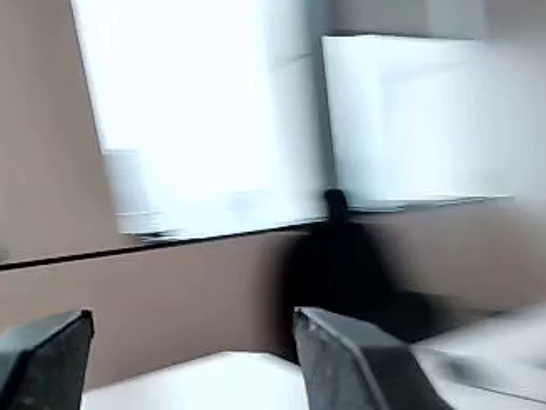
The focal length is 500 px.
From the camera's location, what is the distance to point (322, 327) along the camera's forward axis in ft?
0.278

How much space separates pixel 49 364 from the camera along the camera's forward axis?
0.071m

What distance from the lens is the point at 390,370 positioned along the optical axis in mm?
68

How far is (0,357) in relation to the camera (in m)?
0.065
